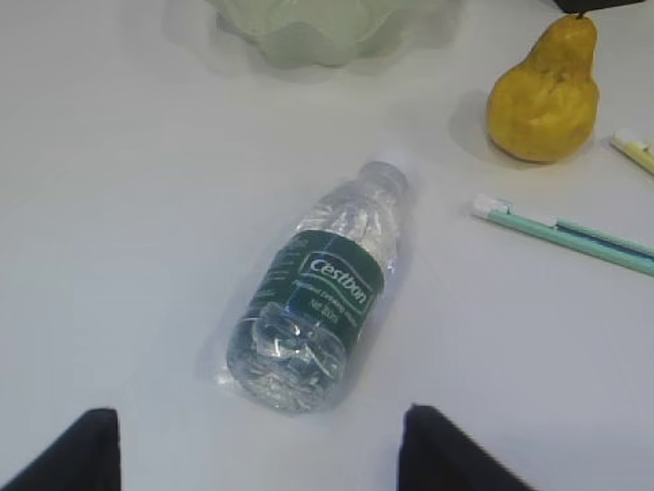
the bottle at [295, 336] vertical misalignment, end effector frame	down by 70 mm
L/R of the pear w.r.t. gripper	right
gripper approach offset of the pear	331 mm
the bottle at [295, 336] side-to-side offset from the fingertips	right by 20 mm
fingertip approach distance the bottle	193 mm
